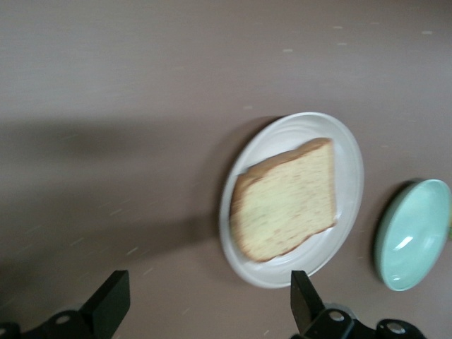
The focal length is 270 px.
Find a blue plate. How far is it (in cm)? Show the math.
Pixel: (412, 236)
Endpoints: (390, 288), (434, 179)
Span in pixels = √((434 - 390)² + (288 - 179)²) = 118 px
Real span ≈ 20.0 cm
Depth = focal length · real span / span in pixels = 270 · 20.0 / 118 = 45.8 cm
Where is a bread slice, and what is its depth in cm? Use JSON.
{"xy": [283, 204], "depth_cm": 30.1}
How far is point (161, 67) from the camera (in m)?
0.230
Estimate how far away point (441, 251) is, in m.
0.590
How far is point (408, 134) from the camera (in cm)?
43.2
